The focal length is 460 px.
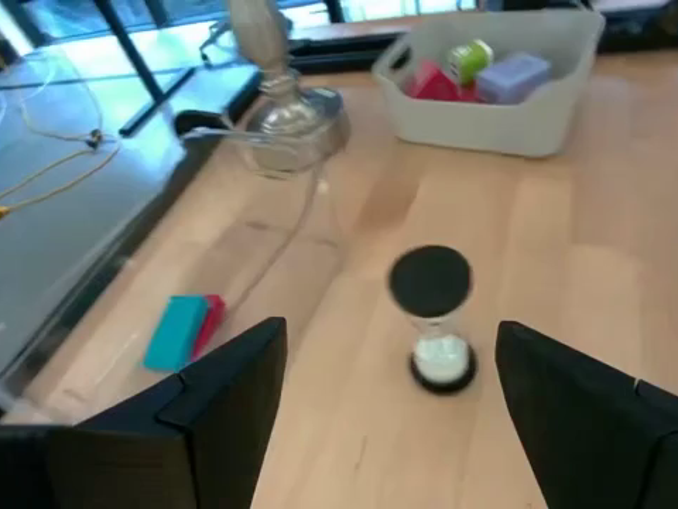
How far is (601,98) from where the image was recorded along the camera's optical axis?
0.477 metres

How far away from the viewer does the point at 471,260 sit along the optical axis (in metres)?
0.375

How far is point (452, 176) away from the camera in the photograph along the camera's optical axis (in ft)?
1.487

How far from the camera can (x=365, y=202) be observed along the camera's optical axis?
461 mm

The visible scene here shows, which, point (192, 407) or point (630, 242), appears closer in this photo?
point (192, 407)

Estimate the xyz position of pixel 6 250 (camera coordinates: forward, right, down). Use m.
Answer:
(2.186, -1.584, -0.017)

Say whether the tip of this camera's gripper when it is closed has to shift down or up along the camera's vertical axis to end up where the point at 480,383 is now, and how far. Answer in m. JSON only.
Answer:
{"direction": "down", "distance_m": 0.066}

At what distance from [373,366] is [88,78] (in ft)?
13.467

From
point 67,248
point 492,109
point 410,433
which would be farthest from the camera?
point 67,248

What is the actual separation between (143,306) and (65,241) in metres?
1.982

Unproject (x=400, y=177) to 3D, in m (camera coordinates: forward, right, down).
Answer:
(0.473, 0.063, -0.079)

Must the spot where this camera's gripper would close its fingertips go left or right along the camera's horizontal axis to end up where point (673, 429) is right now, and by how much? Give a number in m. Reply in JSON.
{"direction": "right", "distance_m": 0.031}

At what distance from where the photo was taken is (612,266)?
13.27 inches

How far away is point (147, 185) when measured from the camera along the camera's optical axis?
2263 mm

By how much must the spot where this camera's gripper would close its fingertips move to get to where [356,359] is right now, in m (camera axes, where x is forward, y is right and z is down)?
(0.232, 0.001, 0.059)

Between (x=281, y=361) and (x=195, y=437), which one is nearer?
(x=195, y=437)

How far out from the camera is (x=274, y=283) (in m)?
0.418

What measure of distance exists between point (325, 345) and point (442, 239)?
0.138m

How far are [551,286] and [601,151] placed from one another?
169 millimetres

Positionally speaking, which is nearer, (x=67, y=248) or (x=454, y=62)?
(x=454, y=62)

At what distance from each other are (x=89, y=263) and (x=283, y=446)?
0.307 meters

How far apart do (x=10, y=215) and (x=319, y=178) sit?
256.6 cm

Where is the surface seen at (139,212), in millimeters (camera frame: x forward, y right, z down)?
(523, -227, -47)

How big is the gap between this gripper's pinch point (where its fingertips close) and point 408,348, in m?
0.235

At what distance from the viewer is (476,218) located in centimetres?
40.6

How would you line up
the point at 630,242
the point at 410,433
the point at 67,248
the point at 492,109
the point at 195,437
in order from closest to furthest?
the point at 195,437
the point at 410,433
the point at 630,242
the point at 492,109
the point at 67,248

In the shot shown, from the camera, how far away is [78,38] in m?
4.035
